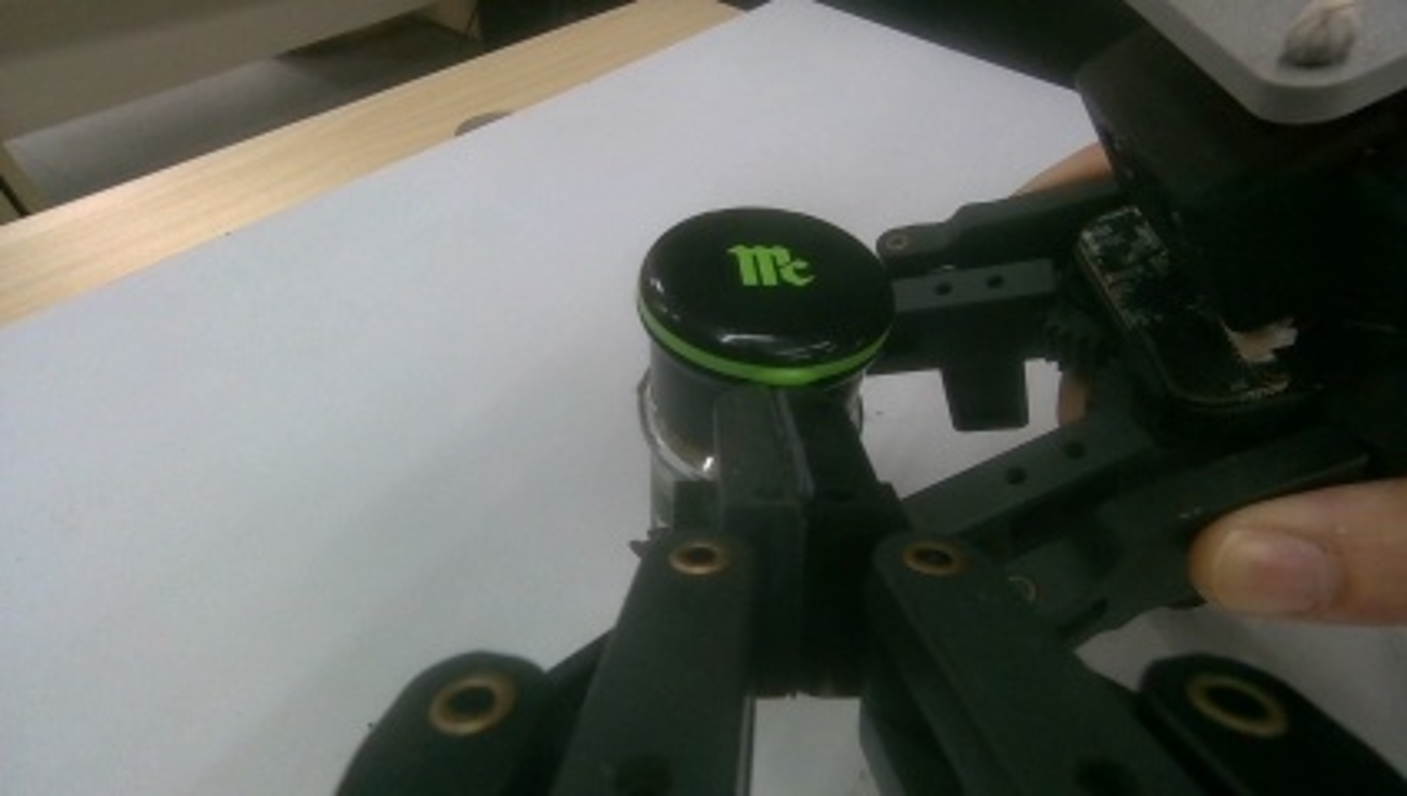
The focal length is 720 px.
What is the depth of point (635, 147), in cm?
35.2
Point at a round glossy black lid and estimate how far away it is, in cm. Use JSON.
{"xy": [764, 290], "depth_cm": 9.4}
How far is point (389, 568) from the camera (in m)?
0.194
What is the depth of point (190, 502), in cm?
20.3
